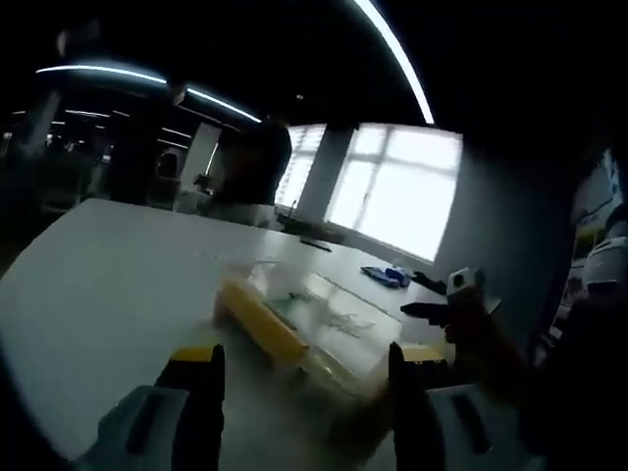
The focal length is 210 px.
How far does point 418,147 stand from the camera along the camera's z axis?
2.287m

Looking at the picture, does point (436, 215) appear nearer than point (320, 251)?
No

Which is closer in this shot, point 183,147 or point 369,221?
point 369,221

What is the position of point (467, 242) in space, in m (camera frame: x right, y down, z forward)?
(1.757, -0.060, 1.837)

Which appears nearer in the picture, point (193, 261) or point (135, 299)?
point (135, 299)

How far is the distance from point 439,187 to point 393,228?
798mm

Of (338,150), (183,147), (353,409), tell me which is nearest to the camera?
(353,409)

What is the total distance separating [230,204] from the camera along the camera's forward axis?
3.946 feet

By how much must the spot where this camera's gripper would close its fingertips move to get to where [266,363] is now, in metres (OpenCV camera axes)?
(-0.050, 0.087, 0.091)

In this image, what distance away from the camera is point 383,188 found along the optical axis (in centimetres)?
262.9

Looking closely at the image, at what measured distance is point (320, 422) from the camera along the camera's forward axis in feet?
0.489

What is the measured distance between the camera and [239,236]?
82.8 centimetres

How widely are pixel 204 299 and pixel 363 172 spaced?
9.769ft

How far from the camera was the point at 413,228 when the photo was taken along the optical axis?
2.320m

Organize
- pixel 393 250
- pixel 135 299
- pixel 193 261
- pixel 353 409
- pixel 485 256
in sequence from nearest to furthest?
pixel 353 409, pixel 135 299, pixel 193 261, pixel 485 256, pixel 393 250

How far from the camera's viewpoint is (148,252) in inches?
13.94

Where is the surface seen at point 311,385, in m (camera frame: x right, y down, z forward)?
(0.001, 0.158, 0.202)

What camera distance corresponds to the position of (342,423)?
152 mm

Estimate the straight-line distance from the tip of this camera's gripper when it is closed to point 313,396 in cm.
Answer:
12.6

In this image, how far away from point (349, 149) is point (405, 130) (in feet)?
3.175

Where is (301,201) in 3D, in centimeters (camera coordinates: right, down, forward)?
(-15.8, -81.1, 356.5)

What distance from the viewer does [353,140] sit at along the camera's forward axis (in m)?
2.987

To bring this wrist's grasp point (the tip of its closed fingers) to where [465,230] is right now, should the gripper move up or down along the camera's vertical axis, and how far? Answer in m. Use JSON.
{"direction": "up", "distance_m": 0.255}

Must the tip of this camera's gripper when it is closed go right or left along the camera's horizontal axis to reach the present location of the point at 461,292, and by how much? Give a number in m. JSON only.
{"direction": "right", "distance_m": 0.297}

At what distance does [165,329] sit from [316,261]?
703mm

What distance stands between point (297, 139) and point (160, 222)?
3.940 metres

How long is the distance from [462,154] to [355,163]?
1.621 meters
